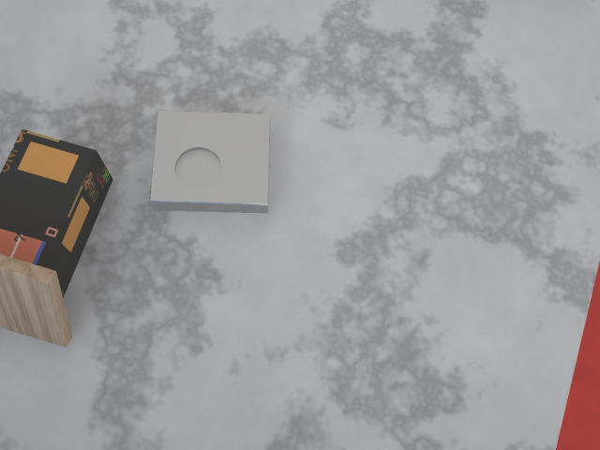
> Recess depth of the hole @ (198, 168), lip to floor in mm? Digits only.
3
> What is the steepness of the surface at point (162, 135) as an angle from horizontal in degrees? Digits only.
0
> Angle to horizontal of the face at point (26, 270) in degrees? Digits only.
20
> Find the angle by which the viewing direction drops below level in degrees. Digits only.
71
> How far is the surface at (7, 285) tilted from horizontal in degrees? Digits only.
69
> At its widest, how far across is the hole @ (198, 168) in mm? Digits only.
31
